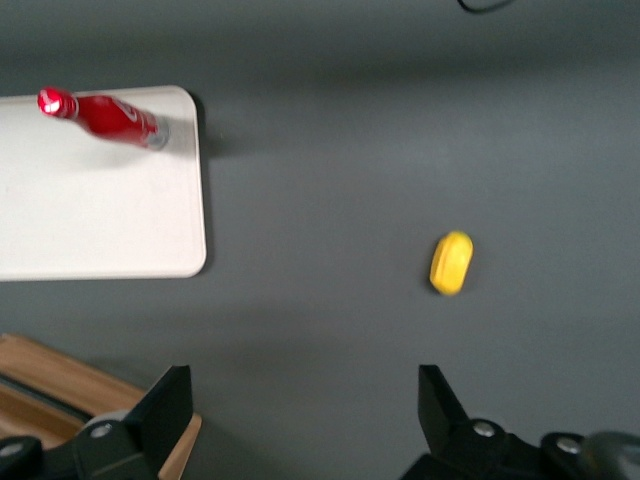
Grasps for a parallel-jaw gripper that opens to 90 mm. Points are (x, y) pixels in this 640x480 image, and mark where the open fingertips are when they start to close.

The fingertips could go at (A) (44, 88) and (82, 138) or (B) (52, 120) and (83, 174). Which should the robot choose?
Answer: A

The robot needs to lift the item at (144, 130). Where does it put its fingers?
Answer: [[73, 135], [85, 87]]

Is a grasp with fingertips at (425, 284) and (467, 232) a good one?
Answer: Yes

